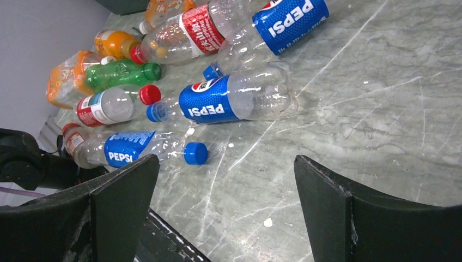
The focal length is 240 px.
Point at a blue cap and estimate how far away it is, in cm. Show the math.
Location: (196, 153)
Edges: (184, 153), (207, 153)
Apparent span = 207 − 184 = 23 px
True span ≈ 3.1 cm
Distance from the camera = focal length × true span ÷ apparent span = 240 × 3.1 ÷ 23 = 32.3 cm
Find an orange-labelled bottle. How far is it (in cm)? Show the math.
Location: (114, 42)
Edges: (112, 56), (119, 31)
Apparent span = √((119 − 112)² + (56 − 31)²) = 26 px
True span ≈ 5.4 cm
Distance from the camera = focal length × true span ÷ apparent span = 240 × 5.4 ÷ 26 = 49.8 cm
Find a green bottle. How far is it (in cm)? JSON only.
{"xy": [114, 73], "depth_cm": 43.4}
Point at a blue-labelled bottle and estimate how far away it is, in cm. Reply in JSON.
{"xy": [249, 95], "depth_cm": 25.5}
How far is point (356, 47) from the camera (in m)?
0.266
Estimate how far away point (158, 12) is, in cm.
43.3
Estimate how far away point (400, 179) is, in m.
0.206
